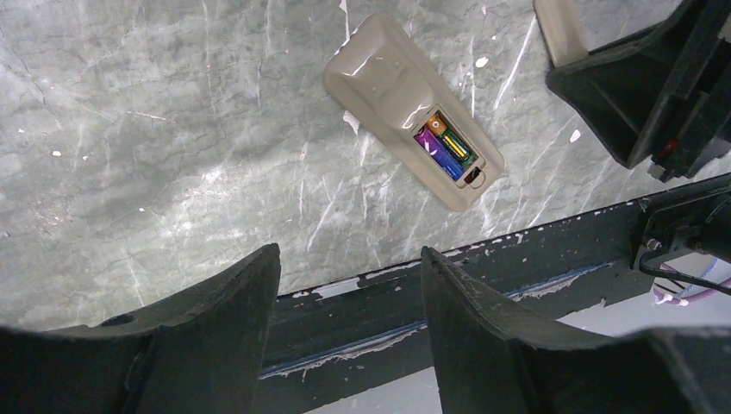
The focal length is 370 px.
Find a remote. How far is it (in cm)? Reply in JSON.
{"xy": [388, 86], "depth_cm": 19.2}
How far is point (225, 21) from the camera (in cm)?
17.6
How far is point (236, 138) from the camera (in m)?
0.20
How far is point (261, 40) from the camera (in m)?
0.18
